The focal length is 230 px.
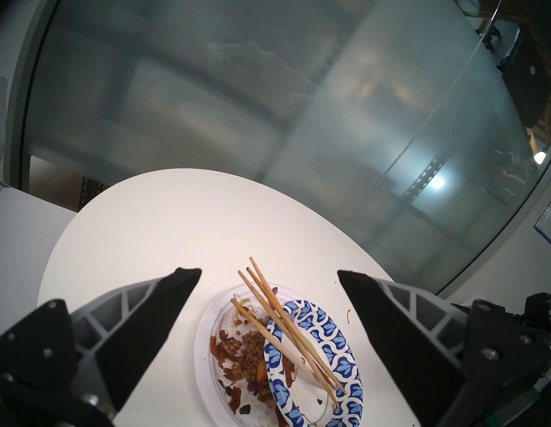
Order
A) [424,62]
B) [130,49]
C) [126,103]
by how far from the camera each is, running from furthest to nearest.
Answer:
[424,62], [126,103], [130,49]

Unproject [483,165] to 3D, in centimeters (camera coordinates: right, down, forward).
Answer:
(109.9, -25.4, 104.5)

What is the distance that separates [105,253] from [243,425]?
27.3 cm

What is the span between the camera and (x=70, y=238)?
0.874 feet

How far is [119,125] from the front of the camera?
28.37 inches

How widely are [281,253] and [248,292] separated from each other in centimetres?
18.8

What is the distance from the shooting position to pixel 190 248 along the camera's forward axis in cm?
38.4

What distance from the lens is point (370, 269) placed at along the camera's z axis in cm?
75.0

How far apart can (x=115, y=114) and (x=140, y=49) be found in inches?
9.23

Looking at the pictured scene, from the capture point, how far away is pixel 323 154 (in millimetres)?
912

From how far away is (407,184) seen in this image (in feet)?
3.413

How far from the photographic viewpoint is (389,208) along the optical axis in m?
1.110

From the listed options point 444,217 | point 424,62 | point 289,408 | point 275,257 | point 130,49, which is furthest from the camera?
point 444,217

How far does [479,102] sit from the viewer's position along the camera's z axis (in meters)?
0.846

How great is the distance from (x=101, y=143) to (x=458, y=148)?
59.45 inches

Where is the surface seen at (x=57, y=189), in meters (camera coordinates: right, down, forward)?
(-0.920, -0.102, 0.811)

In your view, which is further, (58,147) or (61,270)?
(58,147)

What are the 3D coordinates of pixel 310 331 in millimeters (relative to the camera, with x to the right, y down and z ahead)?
(54, 177, 333)

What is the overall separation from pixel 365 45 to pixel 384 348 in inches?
36.16

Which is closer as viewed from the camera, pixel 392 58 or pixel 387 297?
pixel 387 297

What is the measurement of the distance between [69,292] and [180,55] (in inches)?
28.40

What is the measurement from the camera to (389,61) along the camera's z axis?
736 mm

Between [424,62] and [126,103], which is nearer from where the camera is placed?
[126,103]
